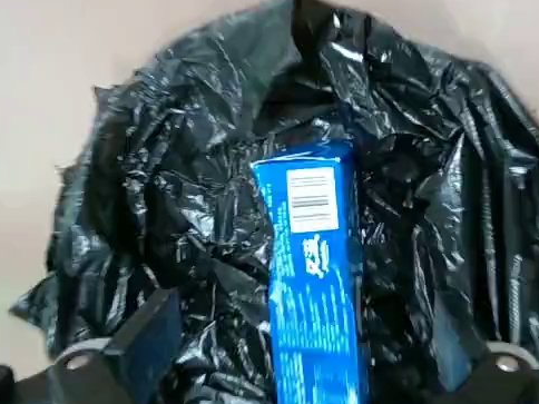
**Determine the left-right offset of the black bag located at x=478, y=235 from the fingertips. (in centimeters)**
right by 8.6 cm

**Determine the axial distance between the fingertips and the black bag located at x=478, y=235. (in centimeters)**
7.9 cm

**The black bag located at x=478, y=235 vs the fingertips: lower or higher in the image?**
higher

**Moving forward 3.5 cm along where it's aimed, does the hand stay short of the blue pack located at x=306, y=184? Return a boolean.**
true

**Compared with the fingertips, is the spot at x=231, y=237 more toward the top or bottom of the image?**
top

